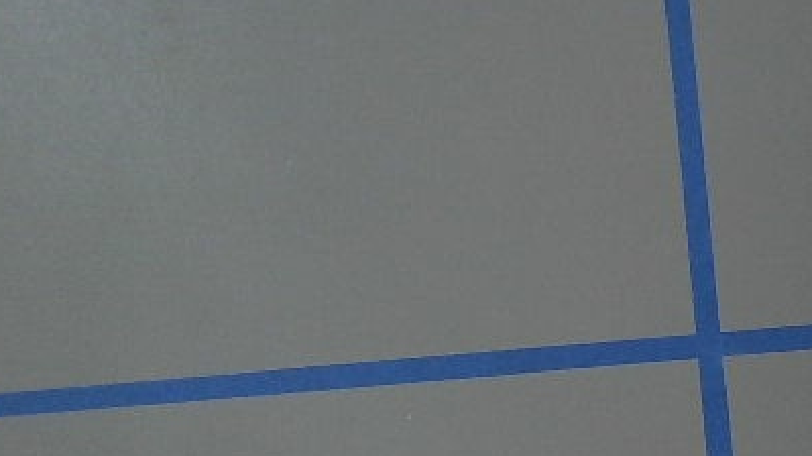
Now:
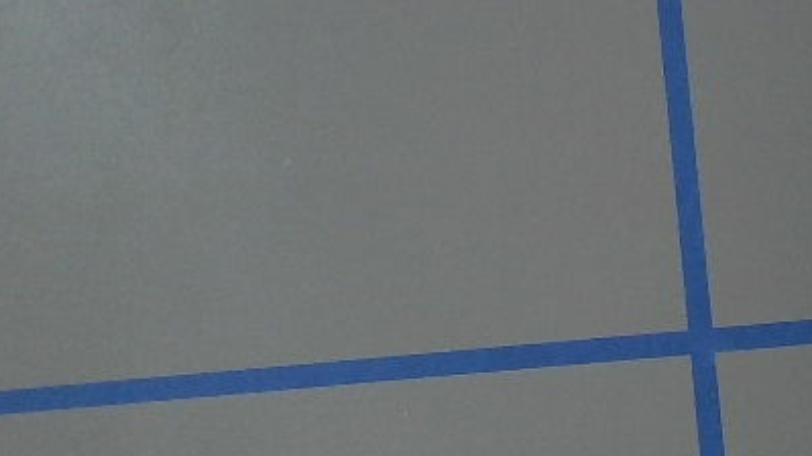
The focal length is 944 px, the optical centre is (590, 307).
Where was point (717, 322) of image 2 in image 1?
[725, 326]
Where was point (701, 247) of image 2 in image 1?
[709, 250]
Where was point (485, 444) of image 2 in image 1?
[490, 449]
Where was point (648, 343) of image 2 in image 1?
[655, 347]
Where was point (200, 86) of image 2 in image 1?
[202, 86]
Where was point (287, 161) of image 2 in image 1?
[290, 162]
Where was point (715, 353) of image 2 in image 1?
[723, 357]
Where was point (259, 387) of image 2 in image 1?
[261, 391]
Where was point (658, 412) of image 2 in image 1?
[665, 417]
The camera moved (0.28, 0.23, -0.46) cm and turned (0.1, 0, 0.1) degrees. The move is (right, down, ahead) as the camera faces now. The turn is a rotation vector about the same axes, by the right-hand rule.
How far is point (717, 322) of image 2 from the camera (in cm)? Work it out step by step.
Match in image 1: (725, 326)
Lens distortion: small
Without the rotation = (725, 326) rotated by (-0.1, 0, -0.1) degrees = (725, 327)
Disparity in x = 725 - 717 = 8 px, too small to triangulate
Estimated depth ≈ 38.4 cm
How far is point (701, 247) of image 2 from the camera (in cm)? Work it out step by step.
Match in image 1: (709, 250)
Lens distortion: small
Without the rotation = (709, 250) rotated by (-0.1, 0, -0.1) degrees = (709, 251)
Disparity in x = 709 - 701 = 8 px, too small to triangulate
Estimated depth ≈ 38.6 cm
